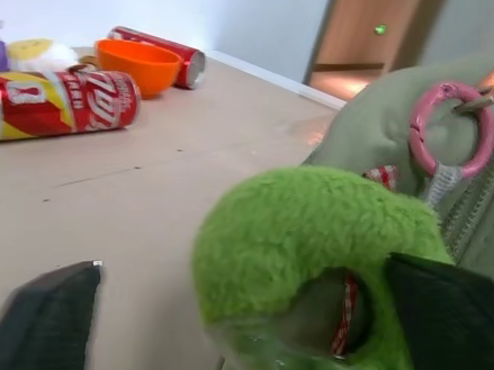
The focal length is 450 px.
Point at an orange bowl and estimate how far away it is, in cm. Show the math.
Position in the image: (152, 65)
Edge pixels: (95, 50), (174, 81)
Size in pixels = sqrt((174 - 95)^2 + (81 - 50)^2) = 85 px
Real size: about 9.8 cm
Depth = focal length * real size / size in pixels = 450 * 9.8 / 85 = 51.9 cm
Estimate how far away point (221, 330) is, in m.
0.110
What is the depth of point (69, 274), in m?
0.094
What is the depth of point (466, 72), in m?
0.140
